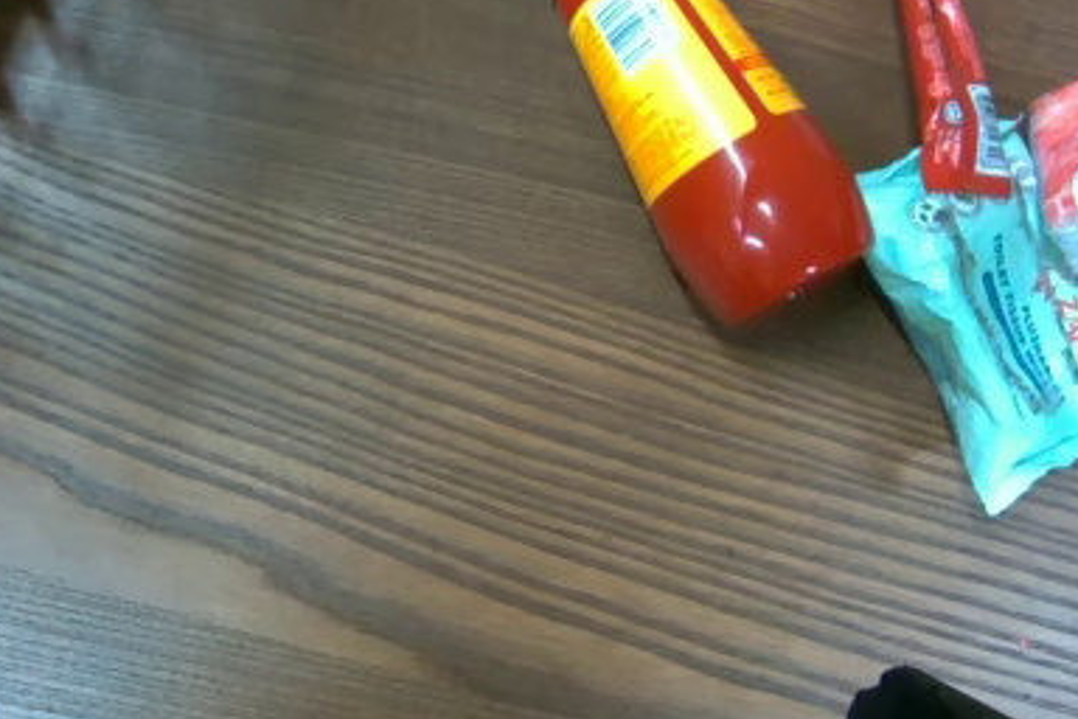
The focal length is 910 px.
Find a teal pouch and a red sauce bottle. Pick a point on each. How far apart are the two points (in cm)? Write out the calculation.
Teal pouch: at (1003, 321), depth ≈ 30.8 cm
Red sauce bottle: at (742, 172), depth ≈ 28.3 cm
Difference in the image plane ≈ 10.7 cm
Depth difference = 30.8 - 28.3 = 2.5 cm
Total distance = sqrt(difference in the image plane^2 + depth difference^2) = sqrt(10.7^2 + 2.5^2) = 11.0 cm
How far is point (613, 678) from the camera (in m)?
0.328
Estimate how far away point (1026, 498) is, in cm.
33.7
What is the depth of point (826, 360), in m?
0.338
